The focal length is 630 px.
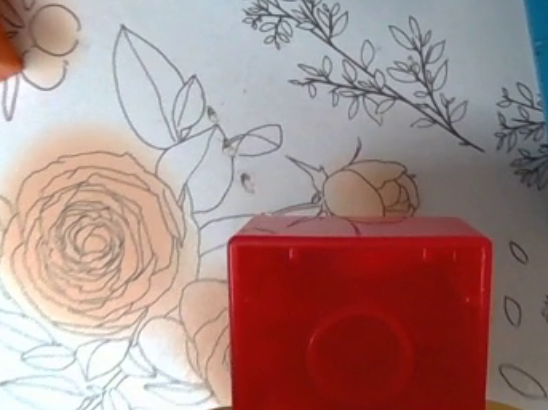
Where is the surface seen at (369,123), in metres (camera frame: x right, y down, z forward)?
(0.019, -0.016, 0.124)

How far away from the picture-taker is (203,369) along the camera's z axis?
0.431ft

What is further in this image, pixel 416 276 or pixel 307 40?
pixel 307 40

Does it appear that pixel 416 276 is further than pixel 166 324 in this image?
No

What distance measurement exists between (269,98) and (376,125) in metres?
0.022

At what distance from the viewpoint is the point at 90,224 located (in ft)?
0.436

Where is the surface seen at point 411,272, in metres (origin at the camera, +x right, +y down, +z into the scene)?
(0.017, 0.008, 0.074)

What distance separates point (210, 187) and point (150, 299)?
0.026m

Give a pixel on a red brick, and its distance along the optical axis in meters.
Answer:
[358, 359], 0.075 meters

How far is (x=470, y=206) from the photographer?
122 millimetres

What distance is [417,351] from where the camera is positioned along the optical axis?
0.244ft

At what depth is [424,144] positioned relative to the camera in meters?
0.123

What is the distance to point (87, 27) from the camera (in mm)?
131

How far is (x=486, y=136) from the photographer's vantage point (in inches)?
4.76

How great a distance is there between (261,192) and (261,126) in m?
0.013

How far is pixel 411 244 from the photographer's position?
0.241ft

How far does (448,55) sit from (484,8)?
0.039 ft
